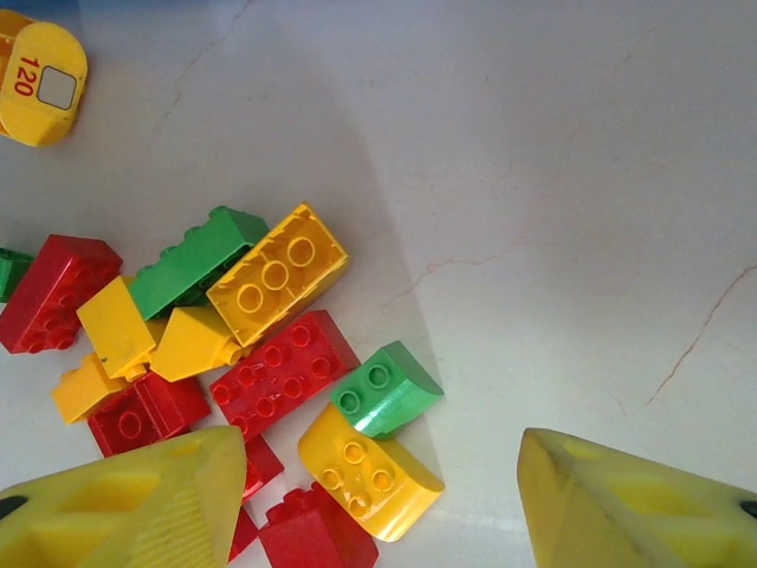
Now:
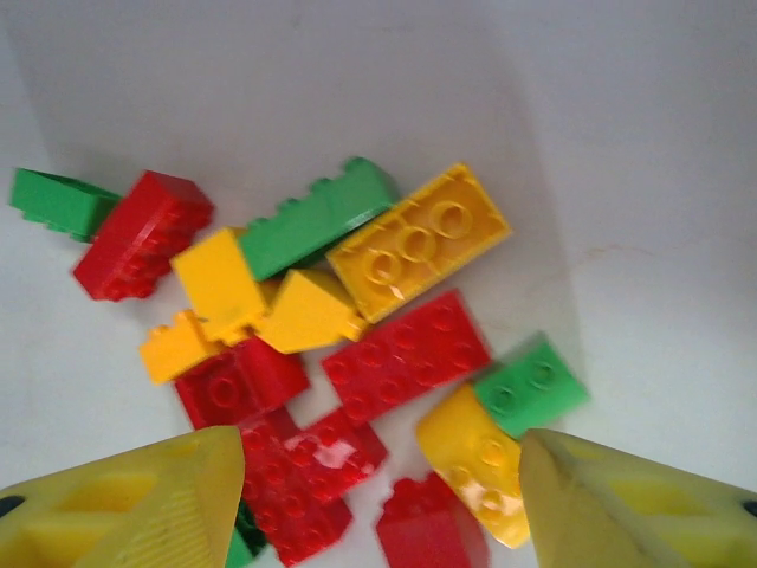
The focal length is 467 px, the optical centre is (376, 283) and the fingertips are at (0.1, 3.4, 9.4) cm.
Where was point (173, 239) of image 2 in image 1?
[81, 292]
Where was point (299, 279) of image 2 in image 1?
[180, 315]
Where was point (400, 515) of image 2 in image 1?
[282, 521]
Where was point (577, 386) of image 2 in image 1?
[420, 385]
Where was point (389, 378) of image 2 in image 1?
[265, 395]
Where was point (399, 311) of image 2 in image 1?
[268, 335]
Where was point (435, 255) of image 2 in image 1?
[292, 283]
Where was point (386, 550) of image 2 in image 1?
[271, 556]
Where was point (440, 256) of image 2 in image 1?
[297, 283]
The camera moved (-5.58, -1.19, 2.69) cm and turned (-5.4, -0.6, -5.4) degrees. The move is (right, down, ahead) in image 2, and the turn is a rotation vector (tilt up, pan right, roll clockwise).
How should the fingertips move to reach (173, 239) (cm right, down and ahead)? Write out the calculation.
In image 1: (81, 292)
Lens distortion: small
With the camera's turn undone = (81, 292) rotated by (5.4, 0.6, 5.4) degrees = (89, 220)
Shift in x = 89 - 173 = -84 px
Pixels from centre = 89 - 376 = -287 px
Depth = (focal length * move right - pixels from centre * move ahead) / shift = (467 * (-5.58) - (-287) * 2.69) / (-84) = (-2605.86 - (-772.03)) / (-84) = -1833.83 / (-84) = 21.8 cm
Right of the camera = (x - centre x) * depth / focal length = (173 - 376) * 21.8 / 467 = -9.5 cm
Down from the camera = (y - centre y) * depth / focal length = (239 - 283) * 21.8 / 467 = -2.1 cm
From the fingertips = (right, down, depth) - fingertips = (-9.5, -2.1, 21.8) - (0.1, 3.4, 9.4) = (-9.6, -5.5, 12.4) cm
Would the fingertips close on that exact spot? no
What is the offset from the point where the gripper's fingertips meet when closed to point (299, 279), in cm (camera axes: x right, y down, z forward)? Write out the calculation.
In image 1: (180, 315)
Lens distortion: small
With the camera's turn undone = (180, 315) rotated by (5.4, 0.6, 5.4) degrees = (186, 253)
Shift in x = 186 - 299 = -113 px
Pixels from centre = 186 - 376 = -190 px
Depth = (focal length * move right - pixels from centre * move ahead) / shift = (467 * (-5.58) - (-190) * 2.69) / (-113) = (-2605.86 - (-511.1)) / (-113) = -2094.76 / (-113) = 18.5 cm
Right of the camera = (x - centre x) * depth / focal length = (299 - 376) * 18.5 / 467 = -3.1 cm
Down from the camera = (y - centre y) * depth / focal length = (279 - 283) * 18.5 / 467 = -0.2 cm
From the fingertips = (right, down, depth) - fingertips = (-3.1, -0.2, 18.5) - (0.1, 3.4, 9.4) = (-3.2, -3.6, 9.1) cm
Would the fingertips close on that exact spot? no
